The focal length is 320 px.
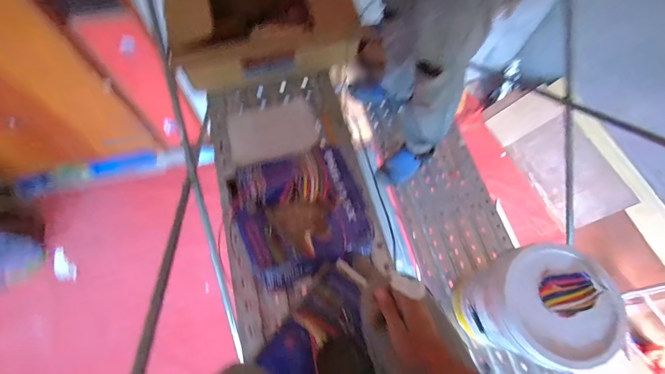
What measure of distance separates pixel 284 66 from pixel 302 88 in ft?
0.275

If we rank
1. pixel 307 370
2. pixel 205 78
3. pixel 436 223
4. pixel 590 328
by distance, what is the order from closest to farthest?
pixel 307 370 → pixel 590 328 → pixel 205 78 → pixel 436 223

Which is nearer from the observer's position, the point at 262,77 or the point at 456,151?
the point at 262,77

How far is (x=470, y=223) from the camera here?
1248mm

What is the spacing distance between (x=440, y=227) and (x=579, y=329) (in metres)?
0.550

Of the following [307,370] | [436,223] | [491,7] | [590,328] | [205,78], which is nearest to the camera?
[307,370]

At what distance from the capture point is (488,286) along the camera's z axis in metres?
0.869

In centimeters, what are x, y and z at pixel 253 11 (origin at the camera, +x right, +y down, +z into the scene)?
(-23.5, -52.1, 94.2)

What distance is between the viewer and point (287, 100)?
3.057 ft

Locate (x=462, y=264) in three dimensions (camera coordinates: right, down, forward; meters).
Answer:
(0.489, 0.293, 1.196)

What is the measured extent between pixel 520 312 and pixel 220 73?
1.023 meters

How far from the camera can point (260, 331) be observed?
70.4cm

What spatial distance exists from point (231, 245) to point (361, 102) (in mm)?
987

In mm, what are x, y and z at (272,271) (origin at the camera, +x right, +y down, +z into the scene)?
(-133, 187, 703)

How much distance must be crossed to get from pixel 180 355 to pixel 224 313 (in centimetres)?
14.4

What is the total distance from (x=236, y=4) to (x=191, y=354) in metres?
0.946

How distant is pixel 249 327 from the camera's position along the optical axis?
0.707 metres

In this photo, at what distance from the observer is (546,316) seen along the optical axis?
0.771 meters

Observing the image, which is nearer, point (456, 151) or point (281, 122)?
point (281, 122)

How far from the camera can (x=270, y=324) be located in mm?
706

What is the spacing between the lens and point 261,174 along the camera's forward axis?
0.761 metres

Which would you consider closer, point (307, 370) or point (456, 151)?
point (307, 370)

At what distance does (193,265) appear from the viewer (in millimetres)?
871
